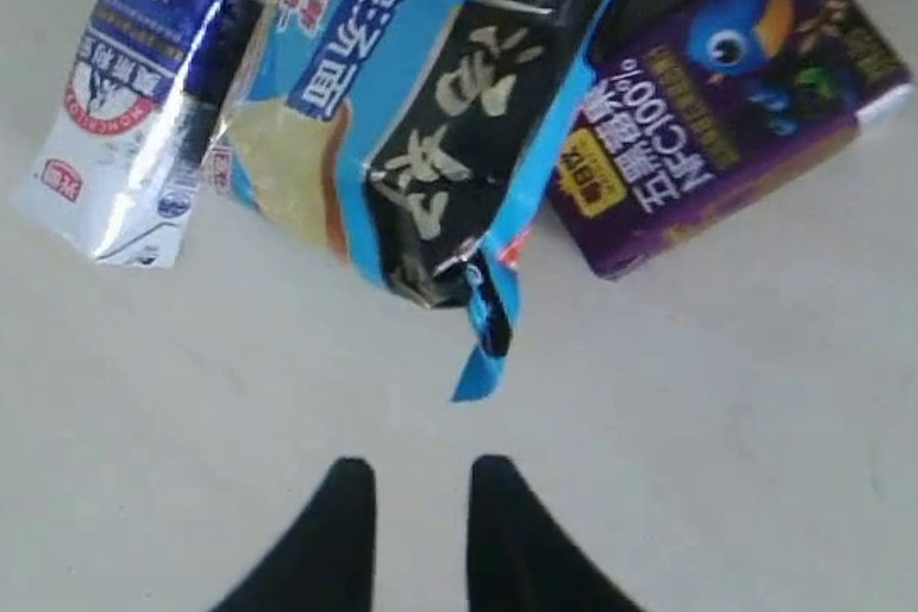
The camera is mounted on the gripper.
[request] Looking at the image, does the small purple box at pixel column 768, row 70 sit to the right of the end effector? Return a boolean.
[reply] True
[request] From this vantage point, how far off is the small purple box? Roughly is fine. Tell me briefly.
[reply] Roughly 20 centimeters from the viewpoint.
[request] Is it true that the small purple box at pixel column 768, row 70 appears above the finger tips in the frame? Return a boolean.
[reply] True.
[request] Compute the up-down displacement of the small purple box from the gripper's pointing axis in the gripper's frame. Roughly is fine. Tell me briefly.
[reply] 5 centimeters up.
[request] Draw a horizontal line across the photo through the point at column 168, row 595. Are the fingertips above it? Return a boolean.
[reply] True.
